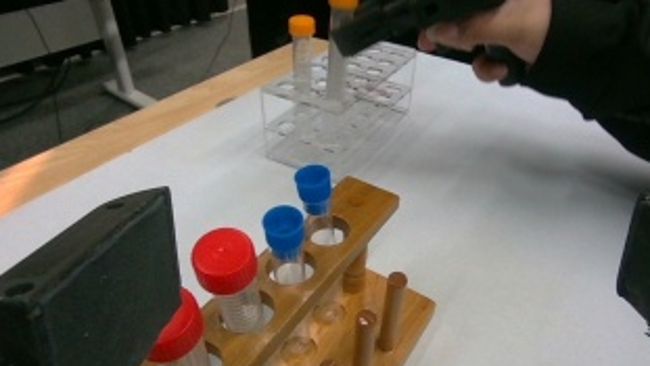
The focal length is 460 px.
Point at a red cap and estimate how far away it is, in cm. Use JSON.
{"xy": [224, 256], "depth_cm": 14.9}
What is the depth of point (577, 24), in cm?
30.6
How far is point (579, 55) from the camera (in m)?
0.31
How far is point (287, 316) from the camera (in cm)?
18.7
